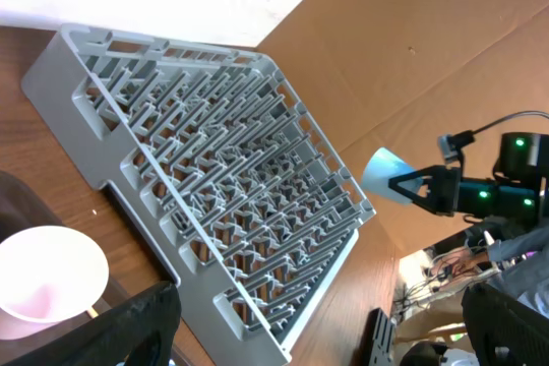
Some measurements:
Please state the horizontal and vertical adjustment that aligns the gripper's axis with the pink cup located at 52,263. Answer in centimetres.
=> left by 23.4 centimetres, then down by 11.4 centimetres
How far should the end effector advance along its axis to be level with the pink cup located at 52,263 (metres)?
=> 0.151 metres
